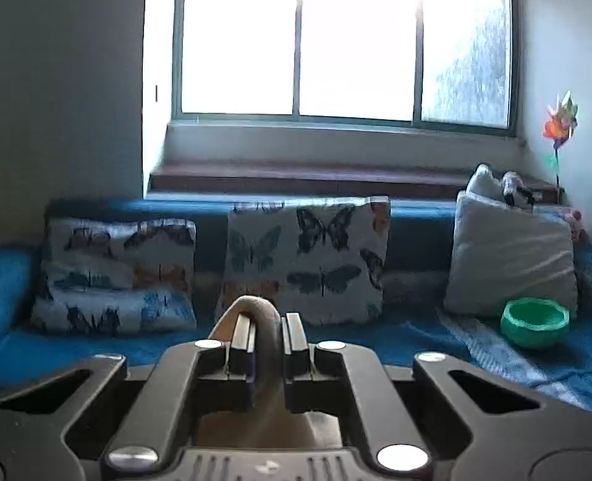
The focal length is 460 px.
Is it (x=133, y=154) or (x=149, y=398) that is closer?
(x=149, y=398)

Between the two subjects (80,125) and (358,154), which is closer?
(80,125)

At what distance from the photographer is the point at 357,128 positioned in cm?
239.7

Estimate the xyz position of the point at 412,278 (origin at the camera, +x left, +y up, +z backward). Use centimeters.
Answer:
(-47.1, -15.5, -181.1)

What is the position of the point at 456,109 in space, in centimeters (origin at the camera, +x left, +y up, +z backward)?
(-97.2, 77.0, -254.6)

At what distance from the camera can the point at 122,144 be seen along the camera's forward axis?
176.9cm

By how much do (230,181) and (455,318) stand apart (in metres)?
1.117

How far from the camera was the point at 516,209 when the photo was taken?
5.835 ft

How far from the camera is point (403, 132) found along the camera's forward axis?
241.5 centimetres

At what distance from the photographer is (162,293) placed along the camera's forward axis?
1.590m

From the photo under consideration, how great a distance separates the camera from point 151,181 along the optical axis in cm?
196.2

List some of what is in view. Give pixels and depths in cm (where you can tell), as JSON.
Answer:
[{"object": "blue sofa", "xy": [390, 335], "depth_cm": 154.1}, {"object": "green bowl", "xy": [534, 323], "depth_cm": 148.7}, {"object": "grey pillow", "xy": [507, 261], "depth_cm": 168.7}, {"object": "beige cloth", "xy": [255, 310]}]

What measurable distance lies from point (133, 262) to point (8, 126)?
2.866 feet

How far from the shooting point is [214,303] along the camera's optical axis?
168.3 cm

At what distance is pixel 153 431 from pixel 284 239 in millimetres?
1609

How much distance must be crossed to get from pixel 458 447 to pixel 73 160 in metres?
1.975

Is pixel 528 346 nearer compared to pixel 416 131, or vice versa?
pixel 528 346

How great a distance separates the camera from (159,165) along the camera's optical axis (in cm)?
213.5
